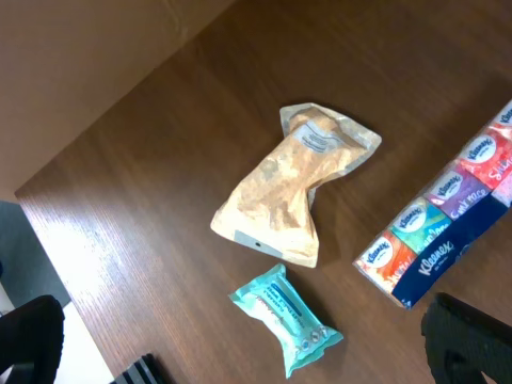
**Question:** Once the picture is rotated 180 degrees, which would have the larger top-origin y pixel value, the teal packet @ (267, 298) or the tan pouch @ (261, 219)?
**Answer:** The tan pouch

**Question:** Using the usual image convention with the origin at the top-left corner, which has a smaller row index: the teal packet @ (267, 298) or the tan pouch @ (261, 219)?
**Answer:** The tan pouch

